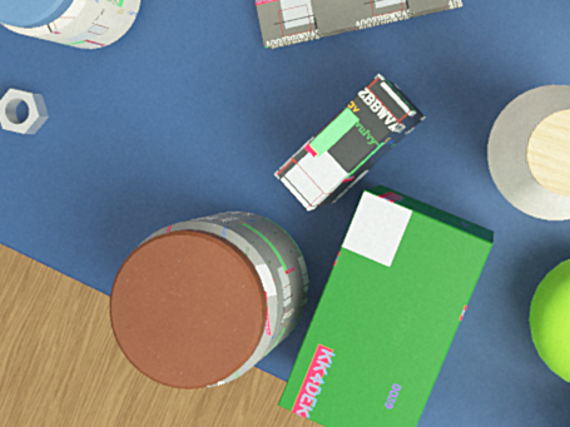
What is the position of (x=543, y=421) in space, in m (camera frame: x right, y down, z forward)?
(0.154, 0.124, 0.550)

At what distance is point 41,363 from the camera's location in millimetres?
1502

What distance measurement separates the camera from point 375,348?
49.5cm

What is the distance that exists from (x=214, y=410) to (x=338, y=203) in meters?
0.94

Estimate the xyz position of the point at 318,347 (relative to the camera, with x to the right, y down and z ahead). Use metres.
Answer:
(0.018, 0.072, 0.502)

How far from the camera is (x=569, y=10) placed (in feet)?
1.74

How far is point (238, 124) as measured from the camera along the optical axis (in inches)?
22.85

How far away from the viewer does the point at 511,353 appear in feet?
1.81

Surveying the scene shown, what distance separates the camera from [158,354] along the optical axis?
19.18 inches

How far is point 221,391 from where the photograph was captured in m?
1.44

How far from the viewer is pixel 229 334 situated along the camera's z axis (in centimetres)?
47.8

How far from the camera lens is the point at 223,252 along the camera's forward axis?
0.48 meters

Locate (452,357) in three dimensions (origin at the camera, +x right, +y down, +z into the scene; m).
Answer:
(0.101, 0.087, 0.560)
